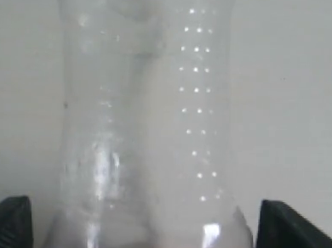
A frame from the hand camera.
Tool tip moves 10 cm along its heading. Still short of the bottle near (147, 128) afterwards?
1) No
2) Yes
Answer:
1) No
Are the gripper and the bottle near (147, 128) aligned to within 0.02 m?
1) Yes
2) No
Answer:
1) Yes
